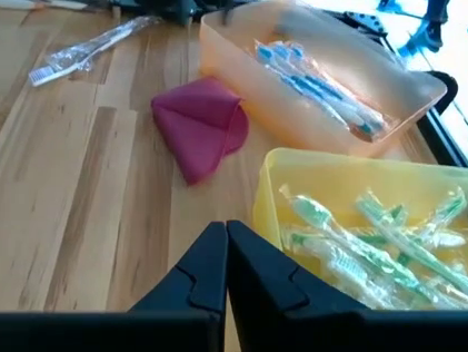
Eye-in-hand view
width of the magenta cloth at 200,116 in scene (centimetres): 9.1
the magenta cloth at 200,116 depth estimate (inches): 15.6
